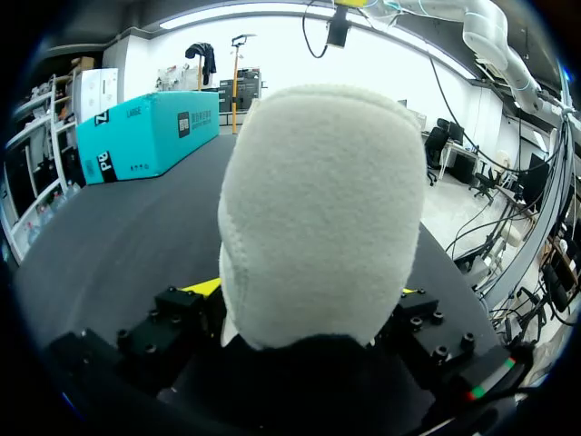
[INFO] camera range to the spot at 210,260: 14.5 centimeters
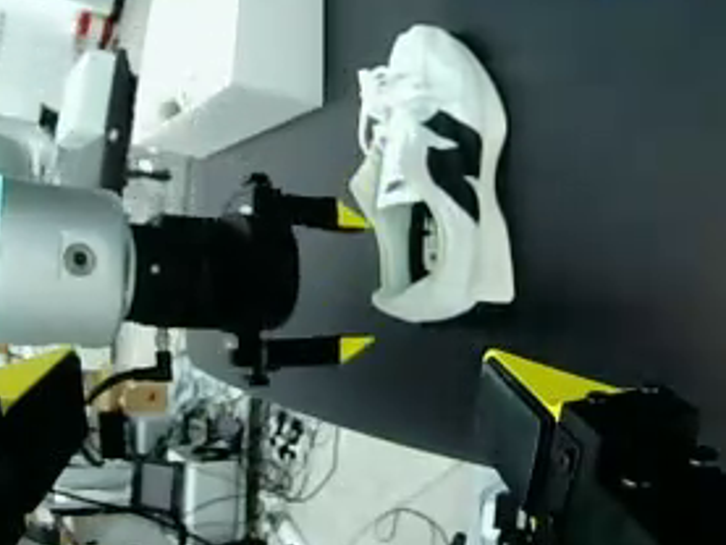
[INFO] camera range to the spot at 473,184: 47.6 centimeters
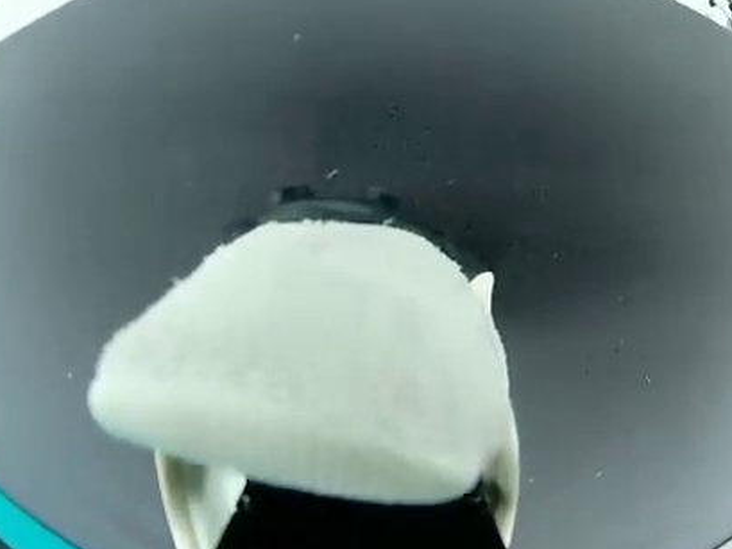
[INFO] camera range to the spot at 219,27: 12.9 centimeters
